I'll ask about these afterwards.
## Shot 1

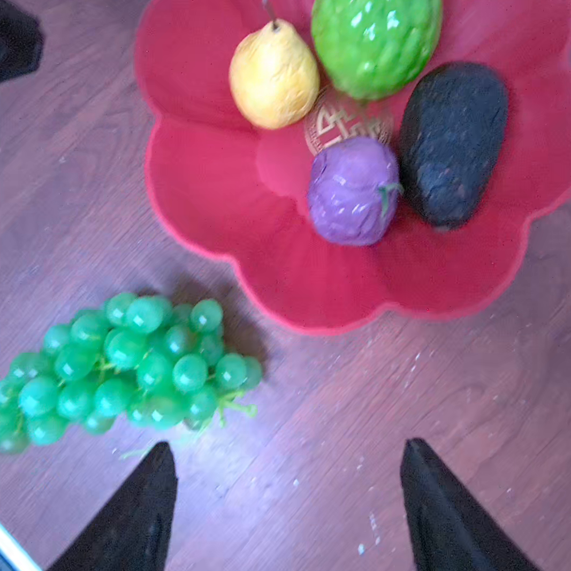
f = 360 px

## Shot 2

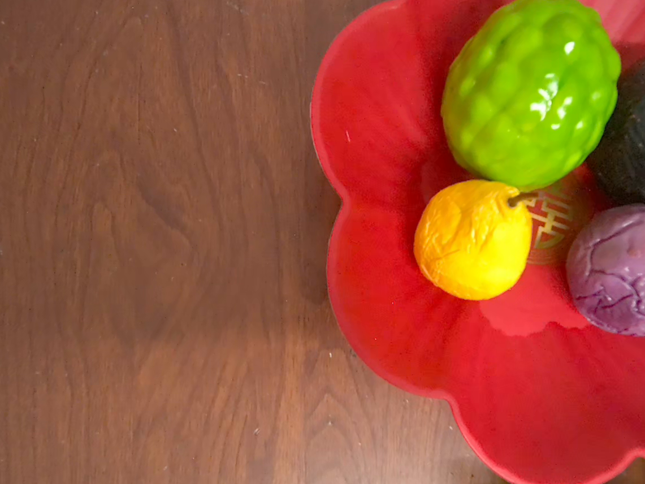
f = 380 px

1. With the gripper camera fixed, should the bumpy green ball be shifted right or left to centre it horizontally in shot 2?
left
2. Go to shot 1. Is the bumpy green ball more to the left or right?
right
